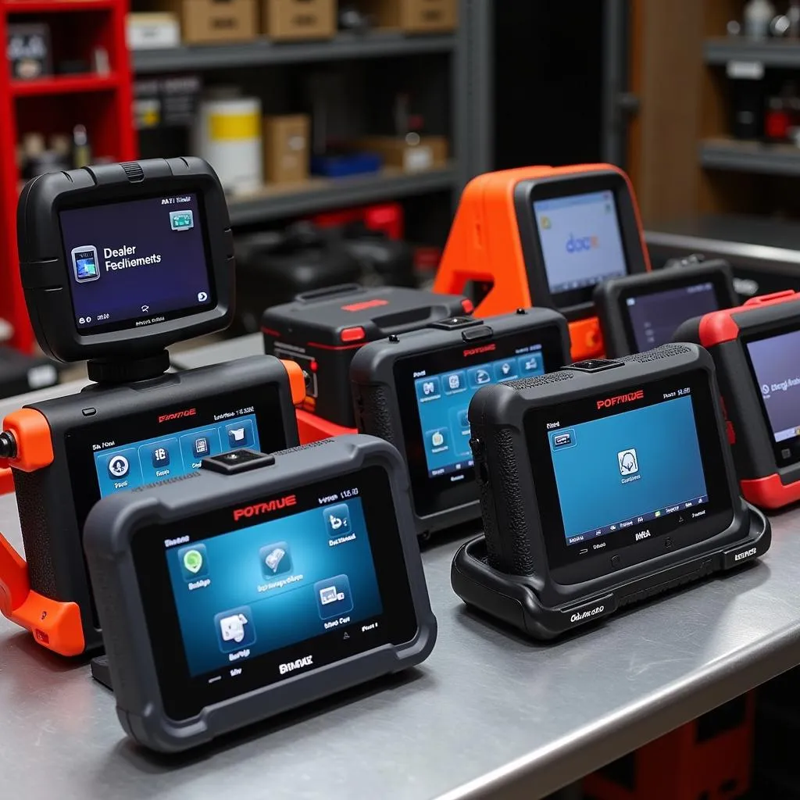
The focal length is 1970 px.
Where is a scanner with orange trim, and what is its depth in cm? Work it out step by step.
Location: (544, 242)
Endpoints: (441, 258), (641, 230)
Size in the image = sqrt((641 - 441)**2 + (258 - 230)**2) = 202 px
Real size ~ 24.4 cm
Depth = focal length * real size / size in the image = 1970 * 24.4 / 202 = 238.0 cm
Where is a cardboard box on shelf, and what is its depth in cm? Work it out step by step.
Location: (408, 152)
Endpoints: (356, 144), (446, 156)
Size in the image = sqrt((446 - 356)**2 + (156 - 144)**2) = 91 px
Real size ~ 19.0 cm
Depth = focal length * real size / size in the image = 1970 * 19.0 / 91 = 411.3 cm
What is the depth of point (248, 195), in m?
3.718
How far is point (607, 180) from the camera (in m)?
2.434
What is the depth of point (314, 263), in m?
3.345
